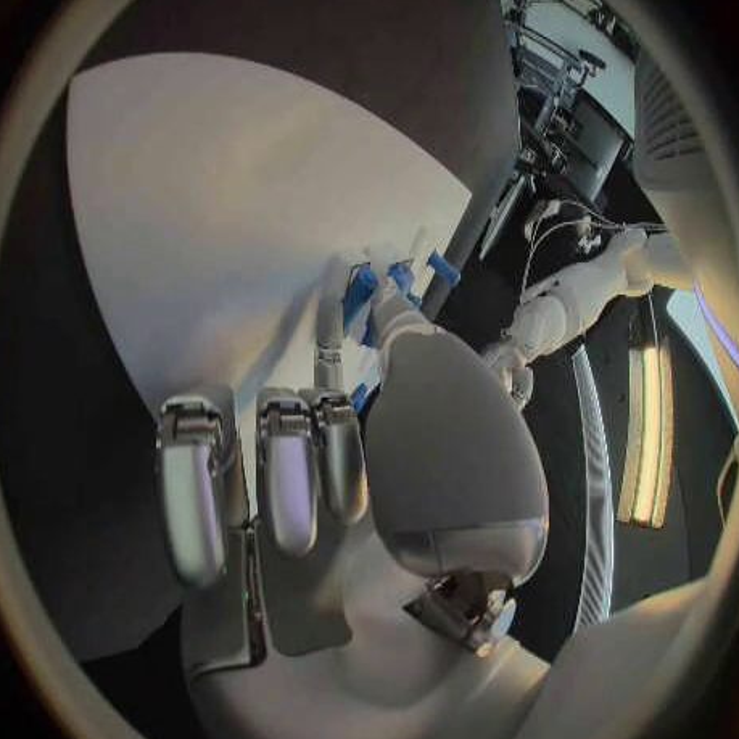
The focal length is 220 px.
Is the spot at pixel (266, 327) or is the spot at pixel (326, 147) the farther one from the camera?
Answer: The spot at pixel (266, 327).
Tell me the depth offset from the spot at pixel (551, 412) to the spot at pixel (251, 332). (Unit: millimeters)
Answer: -1488 mm.
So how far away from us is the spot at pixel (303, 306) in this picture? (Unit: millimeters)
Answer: 124 mm.
